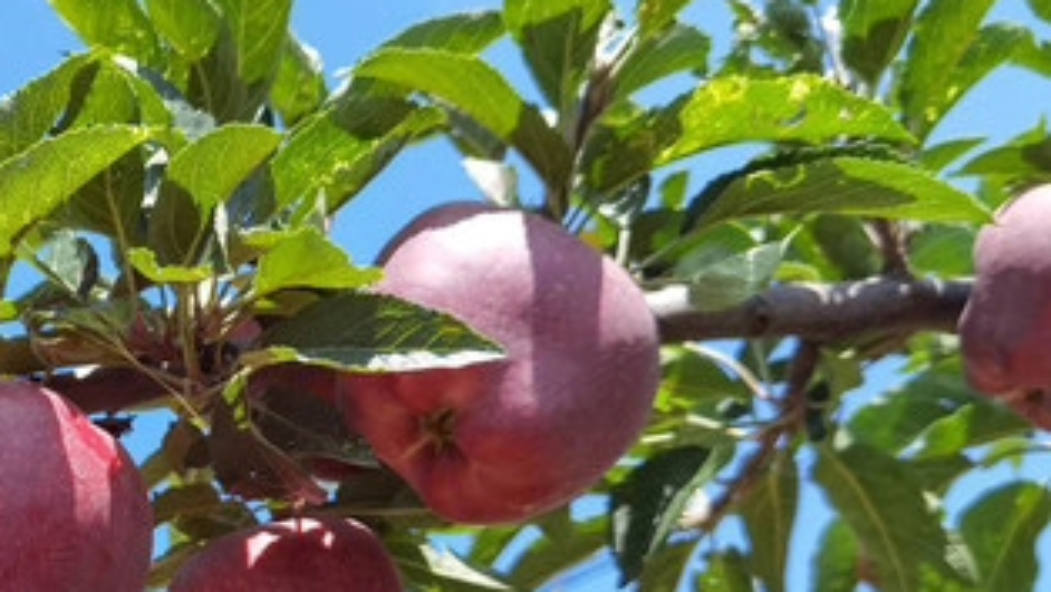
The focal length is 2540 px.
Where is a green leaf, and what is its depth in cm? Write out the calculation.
Location: (734, 125)
Edge pixels: (584, 152), (881, 105)
Span in pixels = sqrt((881 - 584)^2 + (152 - 105)^2) = 301 px
True span: about 7.9 cm
Distance = focal length * true span / span in pixels = 2540 * 7.9 / 301 = 66.7 cm
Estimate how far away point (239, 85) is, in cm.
69.0
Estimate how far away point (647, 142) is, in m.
0.682
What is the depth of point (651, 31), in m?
0.696
